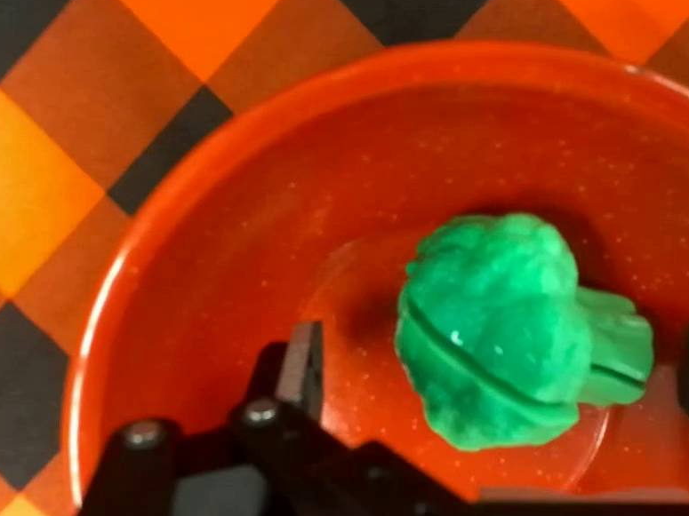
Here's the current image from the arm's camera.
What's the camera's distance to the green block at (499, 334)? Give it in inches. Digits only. 5.0
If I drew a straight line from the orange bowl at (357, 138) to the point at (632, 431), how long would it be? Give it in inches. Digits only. 4.2
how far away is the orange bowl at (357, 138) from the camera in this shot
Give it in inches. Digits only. 5.5
